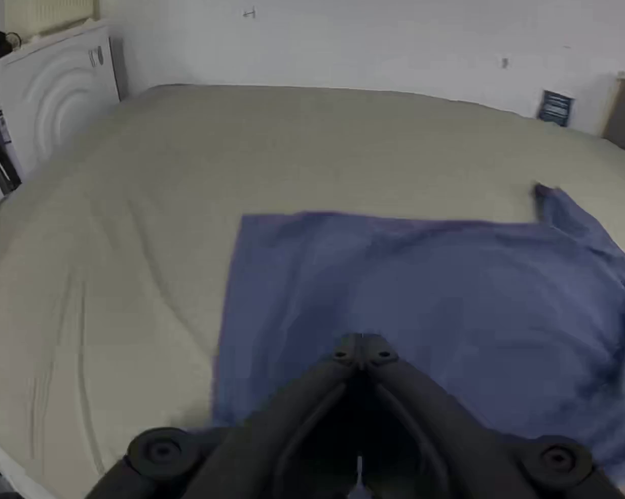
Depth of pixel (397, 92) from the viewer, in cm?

about 87.6 cm

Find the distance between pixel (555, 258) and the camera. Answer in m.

about 0.296 m

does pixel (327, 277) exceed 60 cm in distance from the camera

no

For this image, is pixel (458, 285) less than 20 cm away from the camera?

no

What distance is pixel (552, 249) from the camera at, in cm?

about 30.7 cm

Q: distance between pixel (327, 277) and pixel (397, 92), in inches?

about 33.8 in

